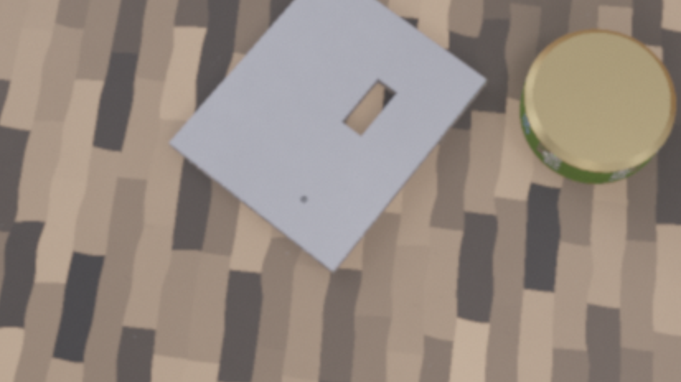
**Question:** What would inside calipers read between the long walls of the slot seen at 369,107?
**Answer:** 0.015 meters

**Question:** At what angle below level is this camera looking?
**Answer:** 75 degrees

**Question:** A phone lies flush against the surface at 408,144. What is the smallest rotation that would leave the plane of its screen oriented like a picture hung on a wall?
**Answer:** 90 degrees

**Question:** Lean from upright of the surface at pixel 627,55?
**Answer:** 90 degrees

